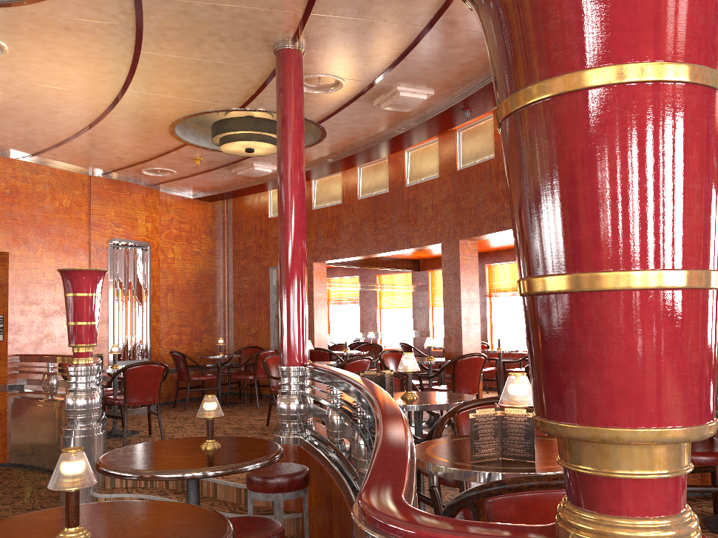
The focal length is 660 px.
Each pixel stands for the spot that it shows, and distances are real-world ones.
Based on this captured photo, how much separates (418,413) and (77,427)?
9.69 ft

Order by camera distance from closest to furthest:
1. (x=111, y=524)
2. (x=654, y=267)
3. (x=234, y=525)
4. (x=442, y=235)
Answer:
(x=654, y=267), (x=111, y=524), (x=234, y=525), (x=442, y=235)

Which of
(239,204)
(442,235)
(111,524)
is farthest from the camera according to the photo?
(239,204)

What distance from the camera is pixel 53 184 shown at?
818 cm

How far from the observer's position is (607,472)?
0.76 meters

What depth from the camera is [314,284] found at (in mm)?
9725

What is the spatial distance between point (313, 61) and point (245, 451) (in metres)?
3.30

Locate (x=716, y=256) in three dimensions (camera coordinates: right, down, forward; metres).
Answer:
(0.42, -0.01, 0.76)

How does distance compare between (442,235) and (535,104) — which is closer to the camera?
(535,104)

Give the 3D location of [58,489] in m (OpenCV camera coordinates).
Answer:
(-0.82, 0.60, 1.78)

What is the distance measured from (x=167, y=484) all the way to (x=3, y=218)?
420 centimetres

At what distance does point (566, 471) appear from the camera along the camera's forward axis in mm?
818

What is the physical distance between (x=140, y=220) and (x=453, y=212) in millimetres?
4504

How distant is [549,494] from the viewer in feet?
4.58

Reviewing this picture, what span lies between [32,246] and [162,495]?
4263 mm

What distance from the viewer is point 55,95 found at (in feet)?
19.1

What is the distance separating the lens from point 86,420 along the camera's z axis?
16.9 ft

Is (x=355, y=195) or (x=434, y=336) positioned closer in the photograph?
(x=355, y=195)

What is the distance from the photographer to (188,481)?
3050 millimetres

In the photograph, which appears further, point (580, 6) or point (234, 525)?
point (234, 525)

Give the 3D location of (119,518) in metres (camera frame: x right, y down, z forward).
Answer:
(-0.74, 0.77, 2.02)

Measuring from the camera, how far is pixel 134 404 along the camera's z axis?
6.41 meters

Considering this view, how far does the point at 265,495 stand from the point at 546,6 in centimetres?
314
